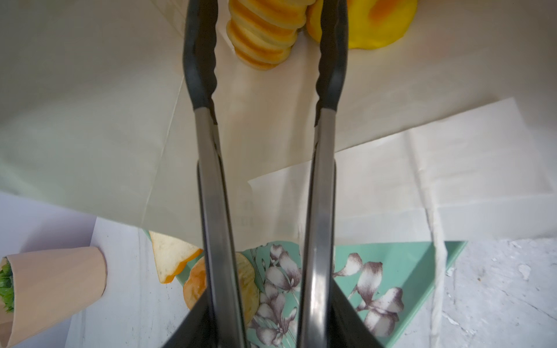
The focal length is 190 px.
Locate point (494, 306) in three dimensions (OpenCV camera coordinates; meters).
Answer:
(0.159, 0.091, 0.141)

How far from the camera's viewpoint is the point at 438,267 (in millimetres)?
146

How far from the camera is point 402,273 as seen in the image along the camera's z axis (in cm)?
16.4

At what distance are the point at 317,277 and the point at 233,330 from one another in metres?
0.032

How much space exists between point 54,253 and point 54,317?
0.102 meters

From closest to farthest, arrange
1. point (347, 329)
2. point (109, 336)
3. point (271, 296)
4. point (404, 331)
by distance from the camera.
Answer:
point (347, 329)
point (404, 331)
point (271, 296)
point (109, 336)

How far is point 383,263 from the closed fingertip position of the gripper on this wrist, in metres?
0.126

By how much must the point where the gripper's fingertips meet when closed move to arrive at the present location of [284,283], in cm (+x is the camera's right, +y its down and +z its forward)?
(1.3, 6.4, 12.0)

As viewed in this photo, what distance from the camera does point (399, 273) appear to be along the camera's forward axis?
6.51 inches

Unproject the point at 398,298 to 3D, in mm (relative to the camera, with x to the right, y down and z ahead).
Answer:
(105, 100, 164)

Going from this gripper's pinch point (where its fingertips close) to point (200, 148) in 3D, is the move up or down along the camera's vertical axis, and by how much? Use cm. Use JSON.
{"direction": "up", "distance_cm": 6.0}

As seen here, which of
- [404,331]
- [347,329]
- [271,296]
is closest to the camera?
[347,329]

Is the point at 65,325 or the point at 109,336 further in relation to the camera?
the point at 65,325

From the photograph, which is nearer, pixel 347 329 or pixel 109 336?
pixel 347 329

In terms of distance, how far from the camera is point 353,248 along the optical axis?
0.601 ft

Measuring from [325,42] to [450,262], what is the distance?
161mm

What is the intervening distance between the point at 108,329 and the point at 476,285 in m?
0.586

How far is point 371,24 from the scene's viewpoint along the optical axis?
0.483 feet

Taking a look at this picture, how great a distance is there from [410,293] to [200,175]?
182mm

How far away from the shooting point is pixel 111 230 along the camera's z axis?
41.1 cm

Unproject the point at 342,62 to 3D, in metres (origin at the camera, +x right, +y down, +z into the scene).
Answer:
(0.030, -0.044, 0.085)

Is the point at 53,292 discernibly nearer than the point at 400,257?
No

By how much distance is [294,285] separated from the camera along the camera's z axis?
0.209 metres

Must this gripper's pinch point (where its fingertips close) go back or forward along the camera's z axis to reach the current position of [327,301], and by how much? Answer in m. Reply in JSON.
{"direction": "back", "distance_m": 0.030}

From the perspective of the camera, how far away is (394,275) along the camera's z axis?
0.167m

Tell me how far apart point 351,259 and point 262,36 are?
0.202 metres

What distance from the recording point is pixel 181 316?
0.973ft
